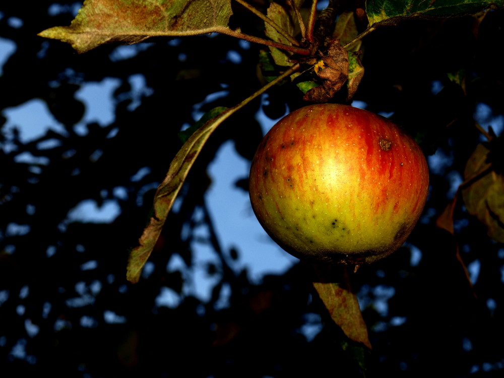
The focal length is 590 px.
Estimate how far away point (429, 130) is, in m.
0.295
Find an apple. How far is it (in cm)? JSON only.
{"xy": [338, 184], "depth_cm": 21.8}
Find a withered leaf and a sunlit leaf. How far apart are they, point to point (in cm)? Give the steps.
Withered leaf: at (330, 74), depth ≈ 22.4 cm
Sunlit leaf: at (179, 178), depth ≈ 23.5 cm
Difference in the image plane ≈ 7.1 cm
Depth difference = 23.5 − 22.4 = 1.1 cm
Distance = √(difference in the image plane² + depth difference²) = √(7.1² + 1.1²) = 7.2 cm
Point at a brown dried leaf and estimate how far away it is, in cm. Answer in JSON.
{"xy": [342, 306], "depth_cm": 28.3}
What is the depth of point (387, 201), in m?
0.223
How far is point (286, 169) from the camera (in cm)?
22.4
